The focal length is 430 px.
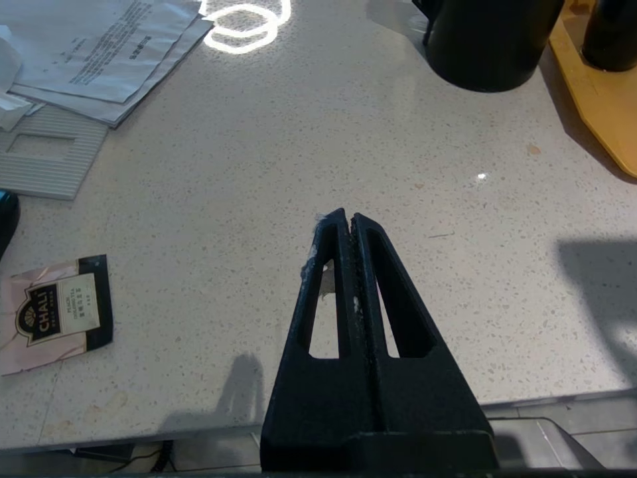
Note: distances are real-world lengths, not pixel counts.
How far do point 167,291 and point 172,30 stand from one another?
1.189ft

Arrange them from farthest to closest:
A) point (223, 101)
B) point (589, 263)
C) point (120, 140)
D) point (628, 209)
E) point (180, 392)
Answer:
point (223, 101) → point (120, 140) → point (628, 209) → point (589, 263) → point (180, 392)

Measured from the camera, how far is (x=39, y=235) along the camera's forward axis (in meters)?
0.40

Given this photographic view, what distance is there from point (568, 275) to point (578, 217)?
67 millimetres

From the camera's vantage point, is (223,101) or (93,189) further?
(223,101)

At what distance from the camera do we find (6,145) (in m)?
0.45

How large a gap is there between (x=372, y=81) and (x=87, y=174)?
334 mm

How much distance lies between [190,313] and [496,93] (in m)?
0.42

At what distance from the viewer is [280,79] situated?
1.687 ft

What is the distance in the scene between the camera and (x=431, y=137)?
18.49 inches

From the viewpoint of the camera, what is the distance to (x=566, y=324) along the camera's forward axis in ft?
1.19

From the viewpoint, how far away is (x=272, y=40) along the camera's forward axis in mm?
551

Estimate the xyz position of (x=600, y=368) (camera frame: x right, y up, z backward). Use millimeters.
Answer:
(225, -104, -345)

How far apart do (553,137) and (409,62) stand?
0.616 ft

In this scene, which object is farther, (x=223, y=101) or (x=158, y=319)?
(x=223, y=101)

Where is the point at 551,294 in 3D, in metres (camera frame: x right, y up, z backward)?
(0.203, -0.048, -0.377)

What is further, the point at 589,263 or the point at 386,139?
the point at 386,139

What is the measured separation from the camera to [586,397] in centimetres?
34.1

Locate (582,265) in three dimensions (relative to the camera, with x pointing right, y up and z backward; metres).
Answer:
(0.238, -0.024, -0.391)

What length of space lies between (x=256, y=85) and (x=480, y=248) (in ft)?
1.02

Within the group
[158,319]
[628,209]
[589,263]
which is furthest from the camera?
[628,209]

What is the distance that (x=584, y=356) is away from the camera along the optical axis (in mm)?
350

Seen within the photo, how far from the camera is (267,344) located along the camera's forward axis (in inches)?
13.90
